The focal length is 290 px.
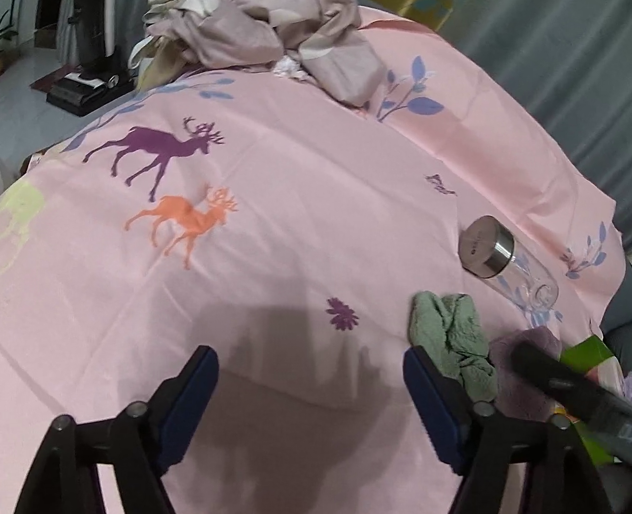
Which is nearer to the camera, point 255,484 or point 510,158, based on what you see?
point 255,484

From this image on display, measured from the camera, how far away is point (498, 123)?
437mm

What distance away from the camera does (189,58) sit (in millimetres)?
326

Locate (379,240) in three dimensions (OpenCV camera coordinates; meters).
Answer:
(0.056, -0.015, 0.254)

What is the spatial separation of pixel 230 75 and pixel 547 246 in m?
0.701

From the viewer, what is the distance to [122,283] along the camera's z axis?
0.454 ft

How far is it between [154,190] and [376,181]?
0.223 meters

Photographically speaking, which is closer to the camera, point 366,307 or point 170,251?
point 170,251

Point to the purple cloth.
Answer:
(520, 371)

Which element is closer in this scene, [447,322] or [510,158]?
[447,322]

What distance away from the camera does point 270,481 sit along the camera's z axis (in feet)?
0.373

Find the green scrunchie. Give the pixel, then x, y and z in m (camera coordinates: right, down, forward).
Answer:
[452, 338], at (0.107, 0.063, 0.204)

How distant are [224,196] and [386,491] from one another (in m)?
0.228

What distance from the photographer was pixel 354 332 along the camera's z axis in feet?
0.622

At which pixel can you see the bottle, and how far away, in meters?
(505, 262), 0.264 meters

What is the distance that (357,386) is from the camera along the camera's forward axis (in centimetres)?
16.7

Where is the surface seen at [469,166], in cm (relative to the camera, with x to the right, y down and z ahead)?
(29.5, -18.0, 49.2)

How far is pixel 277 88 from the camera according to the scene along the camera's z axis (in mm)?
346

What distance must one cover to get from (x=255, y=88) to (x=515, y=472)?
51.3 centimetres

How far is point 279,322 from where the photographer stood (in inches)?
6.72
